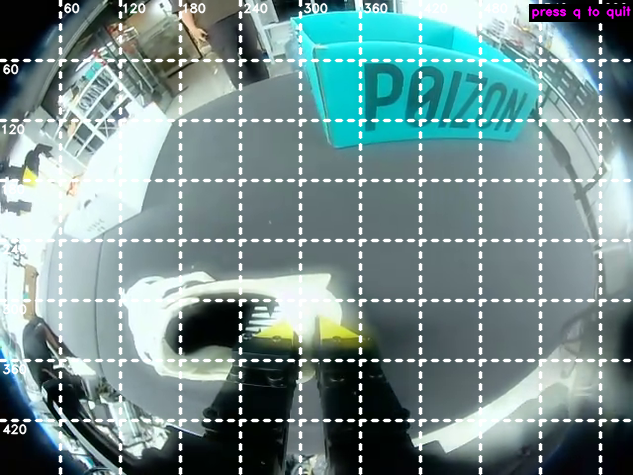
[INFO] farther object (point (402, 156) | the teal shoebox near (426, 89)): point (402, 156)
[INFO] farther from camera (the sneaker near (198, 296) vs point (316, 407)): point (316, 407)
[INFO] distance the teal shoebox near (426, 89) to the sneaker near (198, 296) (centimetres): 32.8
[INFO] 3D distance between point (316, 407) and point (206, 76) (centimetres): 394.9
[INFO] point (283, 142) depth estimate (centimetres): 30.3
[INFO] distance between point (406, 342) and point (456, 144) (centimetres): 30.1
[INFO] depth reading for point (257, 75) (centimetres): 147.1
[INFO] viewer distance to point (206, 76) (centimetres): 230.5
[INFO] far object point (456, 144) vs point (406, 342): point (456, 144)
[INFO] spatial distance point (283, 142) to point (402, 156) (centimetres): 18.1
